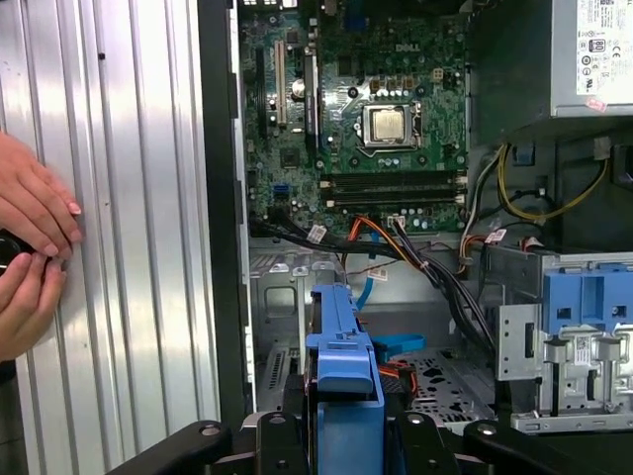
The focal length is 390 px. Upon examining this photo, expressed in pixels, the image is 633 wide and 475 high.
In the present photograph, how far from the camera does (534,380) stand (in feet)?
1.028

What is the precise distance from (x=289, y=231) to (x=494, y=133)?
0.227 metres

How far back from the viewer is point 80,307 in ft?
1.529

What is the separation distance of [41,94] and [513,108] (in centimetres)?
50.5

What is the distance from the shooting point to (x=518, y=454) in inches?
3.97

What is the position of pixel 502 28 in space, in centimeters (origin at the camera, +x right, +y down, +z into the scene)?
(17.6, -20.2, 36.3)

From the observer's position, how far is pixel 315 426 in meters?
0.130

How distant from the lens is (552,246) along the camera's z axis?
0.425 metres

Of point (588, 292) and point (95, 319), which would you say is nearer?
point (588, 292)

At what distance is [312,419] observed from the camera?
0.135m

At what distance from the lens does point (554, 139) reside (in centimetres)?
40.7

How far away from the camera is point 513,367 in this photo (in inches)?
12.14

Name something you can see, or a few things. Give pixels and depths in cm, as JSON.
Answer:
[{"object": "blue carrier", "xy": [341, 346], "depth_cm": 14.7}]

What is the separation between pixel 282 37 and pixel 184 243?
10.09 inches

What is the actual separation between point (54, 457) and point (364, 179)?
0.508 metres

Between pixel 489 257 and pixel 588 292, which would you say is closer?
pixel 588 292

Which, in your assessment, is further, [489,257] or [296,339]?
[296,339]

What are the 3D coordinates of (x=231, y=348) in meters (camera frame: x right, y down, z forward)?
(-0.062, 0.078, 0.291)
